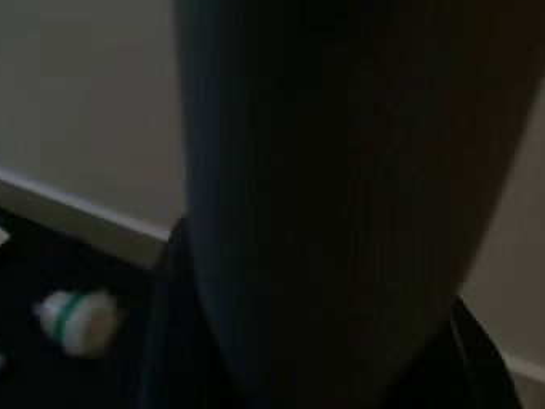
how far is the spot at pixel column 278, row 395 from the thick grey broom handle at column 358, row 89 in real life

Around 3.3 centimeters.

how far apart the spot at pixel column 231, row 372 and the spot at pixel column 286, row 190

Around 2.1 centimeters.

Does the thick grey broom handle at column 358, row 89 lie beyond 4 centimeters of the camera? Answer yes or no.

Yes.

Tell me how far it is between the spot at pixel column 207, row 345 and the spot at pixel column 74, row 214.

Around 84.9 centimeters.

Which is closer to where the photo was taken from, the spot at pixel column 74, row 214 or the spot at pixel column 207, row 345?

The spot at pixel column 207, row 345.

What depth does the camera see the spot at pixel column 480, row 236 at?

Around 7.1 centimeters.

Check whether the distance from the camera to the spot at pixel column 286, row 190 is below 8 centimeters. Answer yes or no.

Yes.

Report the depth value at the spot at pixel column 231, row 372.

Around 6.8 centimeters.

